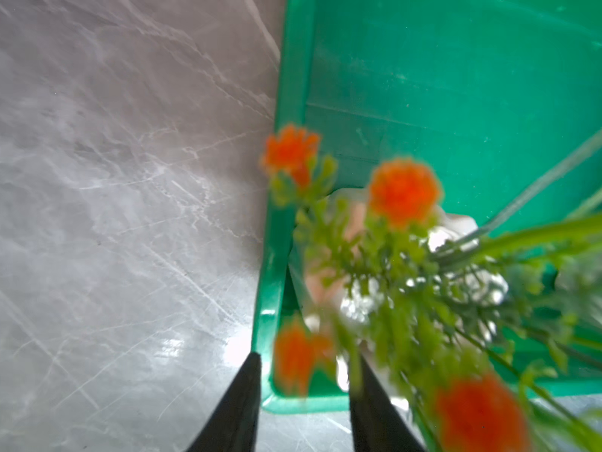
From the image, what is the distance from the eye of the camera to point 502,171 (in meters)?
0.190

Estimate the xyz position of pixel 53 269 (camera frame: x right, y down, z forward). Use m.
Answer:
(-0.146, 0.024, 0.153)

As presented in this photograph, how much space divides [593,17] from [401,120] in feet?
0.509

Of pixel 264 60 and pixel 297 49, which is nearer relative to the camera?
pixel 297 49

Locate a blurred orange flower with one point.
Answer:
(404, 192)

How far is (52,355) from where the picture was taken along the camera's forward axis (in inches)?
6.36

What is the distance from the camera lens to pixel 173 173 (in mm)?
154

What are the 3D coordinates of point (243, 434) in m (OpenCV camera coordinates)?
(-0.015, 0.052, 0.069)

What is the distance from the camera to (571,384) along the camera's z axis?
0.521 ft

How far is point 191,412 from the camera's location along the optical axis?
0.185 m

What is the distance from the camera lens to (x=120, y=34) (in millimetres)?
136

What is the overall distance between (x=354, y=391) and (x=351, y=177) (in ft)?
0.396

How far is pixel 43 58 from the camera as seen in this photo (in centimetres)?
13.3

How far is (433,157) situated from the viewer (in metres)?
0.177

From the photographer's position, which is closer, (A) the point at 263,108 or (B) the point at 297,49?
(B) the point at 297,49

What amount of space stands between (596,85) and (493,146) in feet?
0.319

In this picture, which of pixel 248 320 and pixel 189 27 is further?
pixel 248 320

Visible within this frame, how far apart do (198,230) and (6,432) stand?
170mm
